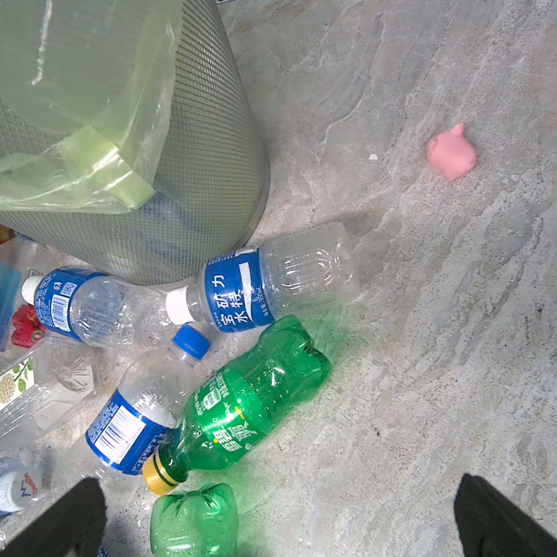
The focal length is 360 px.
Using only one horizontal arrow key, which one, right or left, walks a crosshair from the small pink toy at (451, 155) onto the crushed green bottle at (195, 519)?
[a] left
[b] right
a
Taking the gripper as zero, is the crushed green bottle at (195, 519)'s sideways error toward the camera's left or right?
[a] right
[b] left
b
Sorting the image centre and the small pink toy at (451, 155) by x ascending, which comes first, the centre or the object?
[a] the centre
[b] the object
a
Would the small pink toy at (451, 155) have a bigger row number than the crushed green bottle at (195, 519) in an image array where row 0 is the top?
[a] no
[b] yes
a
